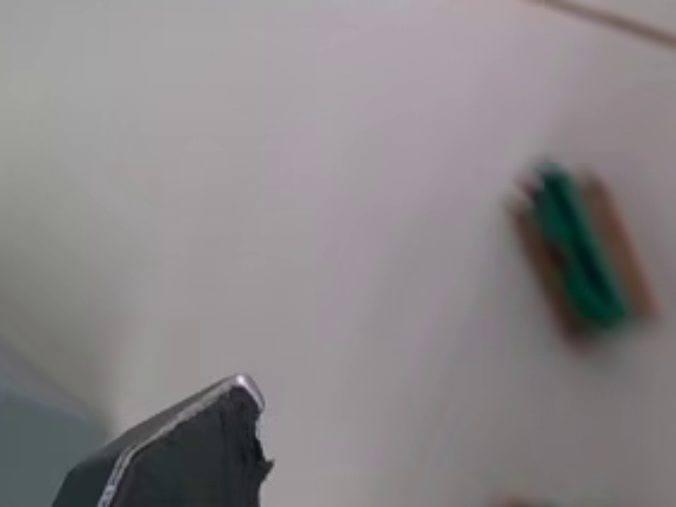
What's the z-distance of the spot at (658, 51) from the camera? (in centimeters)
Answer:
25.0
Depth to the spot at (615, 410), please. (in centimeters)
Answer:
21.4
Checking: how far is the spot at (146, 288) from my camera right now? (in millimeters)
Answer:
247
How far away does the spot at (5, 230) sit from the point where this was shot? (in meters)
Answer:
0.259
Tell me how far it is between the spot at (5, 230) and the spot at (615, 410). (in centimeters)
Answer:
16.2
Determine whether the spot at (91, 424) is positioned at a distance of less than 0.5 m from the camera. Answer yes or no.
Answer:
Yes
